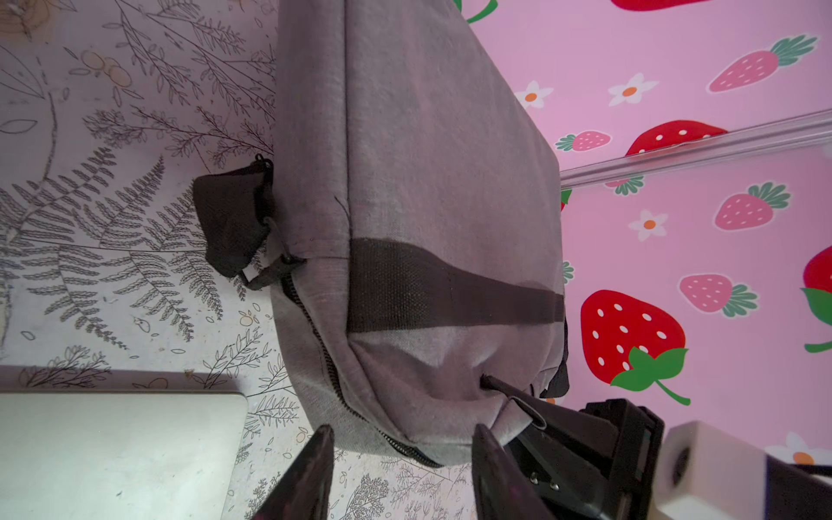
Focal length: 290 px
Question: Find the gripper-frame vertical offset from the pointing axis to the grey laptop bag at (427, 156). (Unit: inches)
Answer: You'd move 2.6 in up.

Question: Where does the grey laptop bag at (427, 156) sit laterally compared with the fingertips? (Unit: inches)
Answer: Estimate: 0.5 in to the right.

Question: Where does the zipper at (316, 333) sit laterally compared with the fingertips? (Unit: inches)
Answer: Estimate: 1.5 in to the left.

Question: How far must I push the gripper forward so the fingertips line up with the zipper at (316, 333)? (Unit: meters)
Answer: Close to 0.036 m.

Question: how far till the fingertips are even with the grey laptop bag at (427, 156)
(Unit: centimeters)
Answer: Approximately 11.8 cm.

